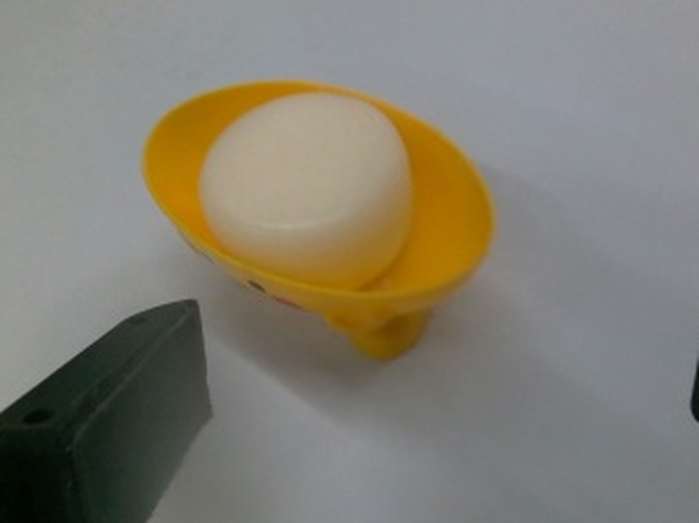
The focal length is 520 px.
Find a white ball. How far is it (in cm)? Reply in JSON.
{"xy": [305, 181], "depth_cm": 15.1}
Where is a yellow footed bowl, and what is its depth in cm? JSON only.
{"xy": [379, 312], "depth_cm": 14.6}
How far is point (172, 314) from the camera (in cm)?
8.6
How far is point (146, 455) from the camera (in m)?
0.074
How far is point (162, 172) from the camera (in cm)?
17.5
